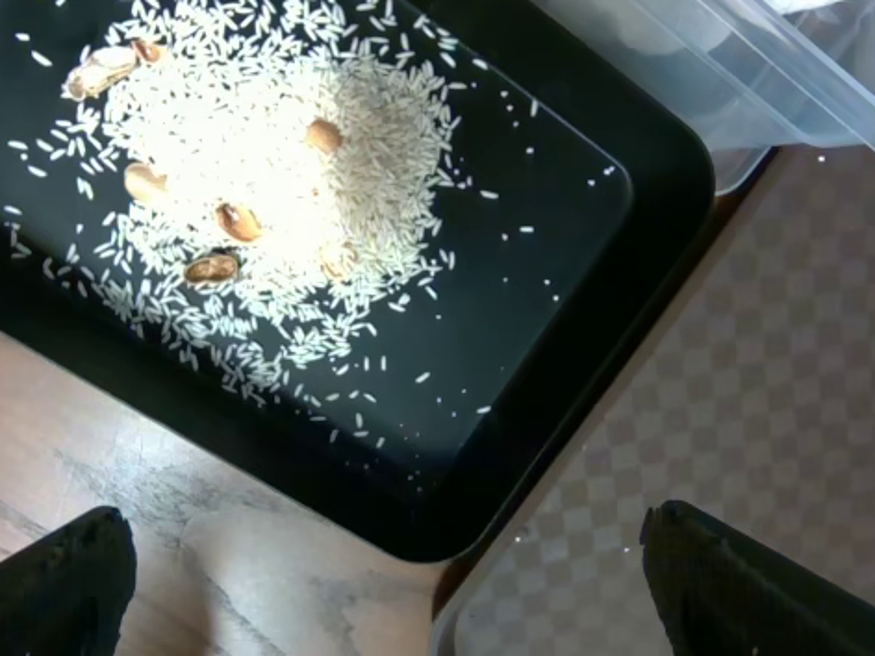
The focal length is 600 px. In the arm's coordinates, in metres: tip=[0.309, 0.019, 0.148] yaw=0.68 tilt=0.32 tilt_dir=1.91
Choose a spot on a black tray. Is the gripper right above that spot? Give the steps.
Black tray: at (518, 347)
Where the gripper would land: (340, 348)
Error right in the image ≈ 0.075 m
Error up in the image ≈ -0.001 m
Image right, in the arm's axes = (cos(yaw), sin(yaw)) = (cos(0.68), sin(0.68)) = (0.778, 0.629)
Image up, in the arm's axes = (-sin(yaw), cos(yaw)) = (-0.629, 0.778)
Move = error right × image right + error up × image up = 0.075 × (0.778, 0.629) + (-0.001) × (-0.629, 0.778) = (0.059, 0.046) m
Goal = tip + move = (0.309, 0.019) + (0.059, 0.046) = (0.368, 0.065) m
Length of the move = √(0.059² + 0.046²) = 0.075 m
Lined up (within 0.02 m)? 0.075 ≥ 0.02, so no
